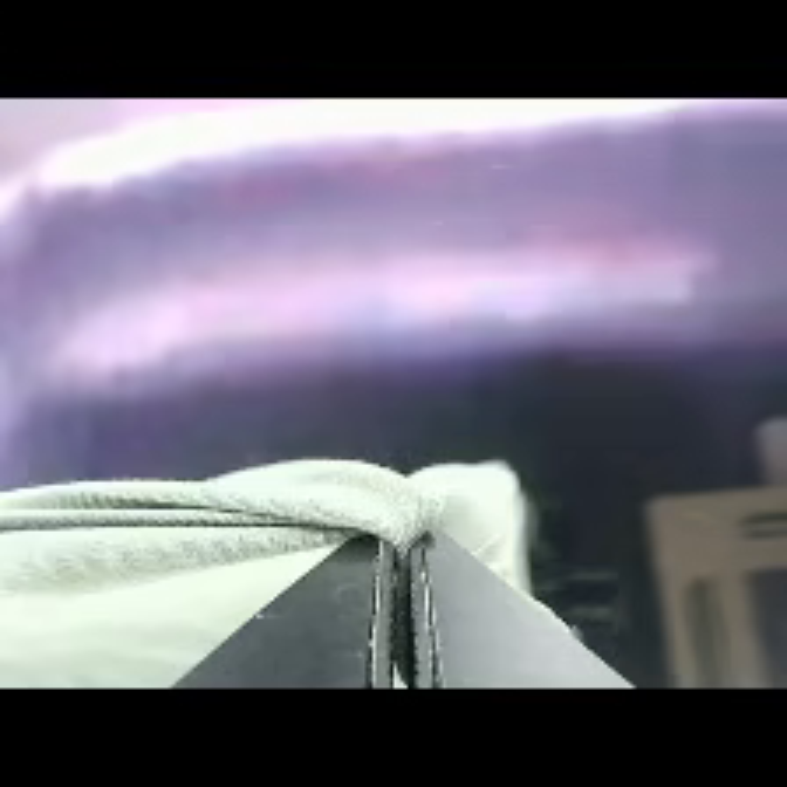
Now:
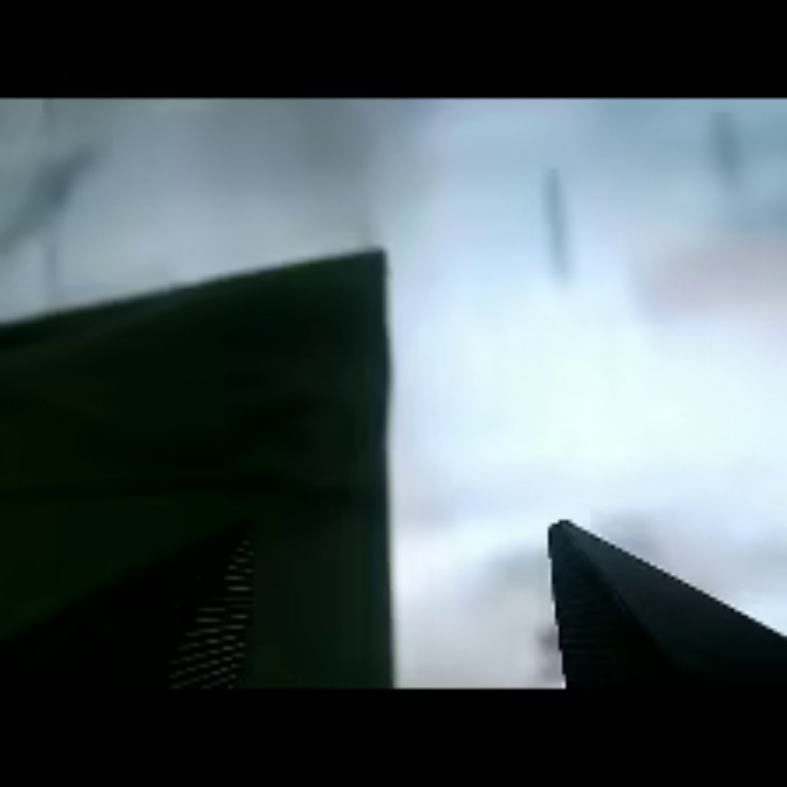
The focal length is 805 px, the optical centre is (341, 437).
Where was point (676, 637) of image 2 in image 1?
on the gripper
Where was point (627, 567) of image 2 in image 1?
on the gripper
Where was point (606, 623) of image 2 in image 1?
on the gripper
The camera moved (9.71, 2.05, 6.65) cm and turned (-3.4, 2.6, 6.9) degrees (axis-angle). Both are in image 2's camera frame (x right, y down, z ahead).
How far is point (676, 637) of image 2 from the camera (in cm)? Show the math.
Match in image 1: it moves with the camera, so can't triangulate
Depth ≈ 12.3 cm
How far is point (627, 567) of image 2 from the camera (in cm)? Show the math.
Match in image 1: it moves with the camera, so can't triangulate
Depth ≈ 14.6 cm
